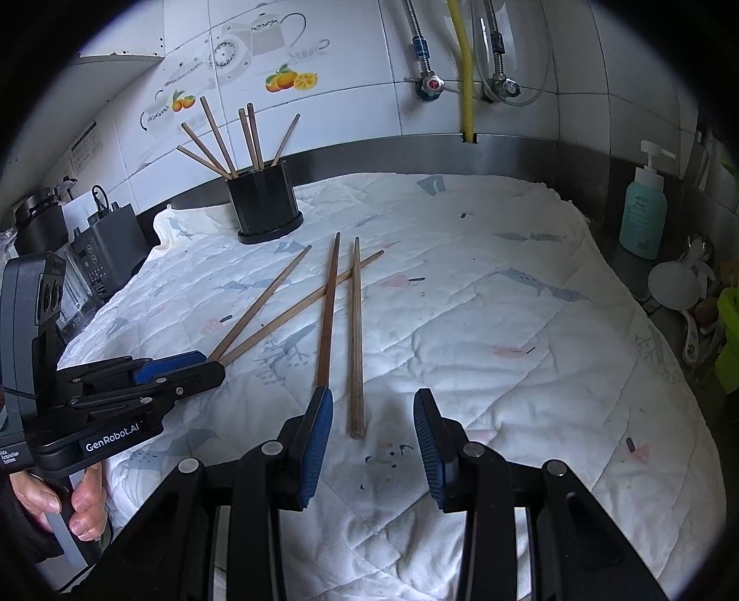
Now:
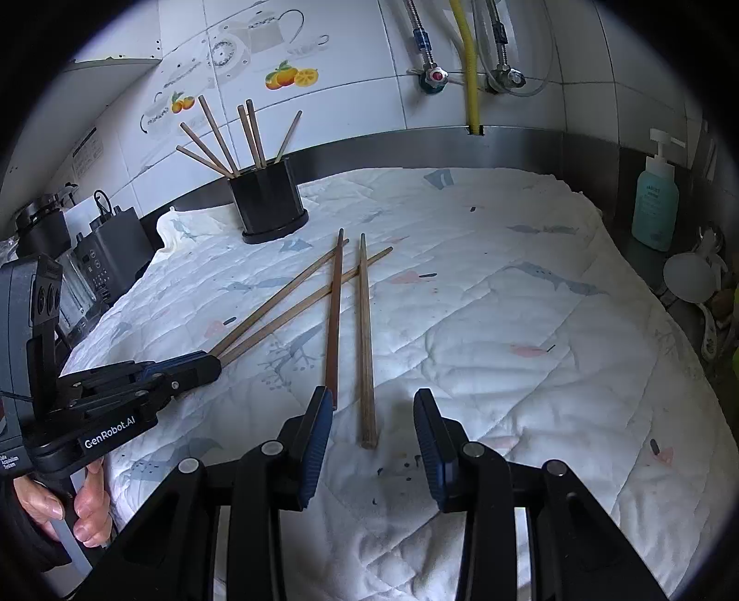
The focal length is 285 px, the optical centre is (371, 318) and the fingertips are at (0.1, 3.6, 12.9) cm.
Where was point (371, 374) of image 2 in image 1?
[361, 371]
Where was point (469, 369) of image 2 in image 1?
[452, 368]
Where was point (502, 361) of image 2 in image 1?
[483, 361]
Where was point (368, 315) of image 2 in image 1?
[359, 316]
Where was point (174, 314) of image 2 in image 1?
[171, 311]
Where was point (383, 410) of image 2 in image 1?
[371, 404]
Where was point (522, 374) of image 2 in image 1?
[502, 374]
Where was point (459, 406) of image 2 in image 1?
[442, 401]
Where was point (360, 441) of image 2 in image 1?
[349, 431]
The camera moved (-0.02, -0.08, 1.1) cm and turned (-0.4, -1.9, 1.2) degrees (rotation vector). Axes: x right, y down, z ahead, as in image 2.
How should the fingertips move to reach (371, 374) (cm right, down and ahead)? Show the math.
Match in image 1: (361, 371)
Lens distortion: small
Corrected for the turn = (361, 371) rotated by (0.4, 1.9, -1.2) degrees = (372, 369)
Parallax in y = 369 − 374 = -5 px, too small to triangulate
Depth by eye ≈ 14.3 cm
Right of the camera = (x − centre x) × depth / focal length = (371 − 371) × 14.3 / 285 = 0.0 cm
Down from the camera = (y − centre y) × depth / focal length = (374 − 318) × 14.3 / 285 = 2.8 cm
From the fingertips = (right, down, depth) − fingertips = (0.0, 2.8, 14.3) − (0.1, 3.6, 12.9) = (-0.1, -0.8, 1.4) cm
Between the fingers? no
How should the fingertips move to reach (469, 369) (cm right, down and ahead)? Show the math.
Match in image 1: (452, 368)
Lens distortion: small
Corrected for the turn = (452, 368) rotated by (0.4, 1.9, -1.2) degrees = (463, 365)
Parallax in x = 463 − 469 = -6 px, too small to triangulate
Depth by eye ≈ 13.5 cm
Right of the camera ≈ 4.9 cm
Down from the camera ≈ 2.5 cm
From the fingertips = (right, down, depth) − fingertips = (4.9, 2.5, 13.5) − (0.1, 3.6, 12.9) = (4.8, -1.1, 0.6) cm
Between the fingers? maybe
